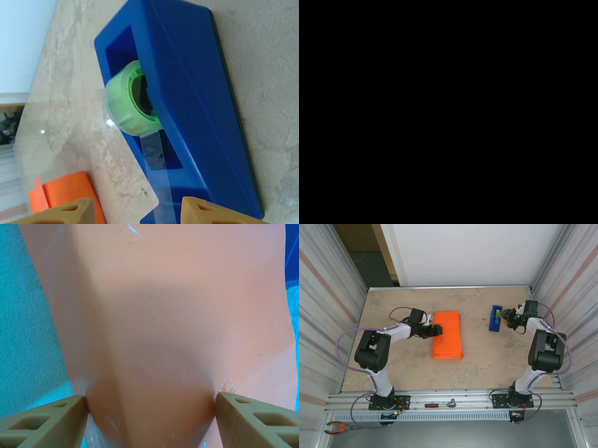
**Question:** Please report the left/right offset of the green roll at (130,101) from the gripper. Give it in m. Tell me briefly.
**Answer:** Best guess: 0.005 meters to the left.

**Question:** Is moving up or moving down in the wrist cam view what aims the gripper at the green roll at (130,101)? Tell me briefly.
**Answer:** Up, in the image.

**Question:** Moving forward 0.018 meters along where it's aimed, does the hand stay short of the green roll at (130,101)?
**Answer:** yes

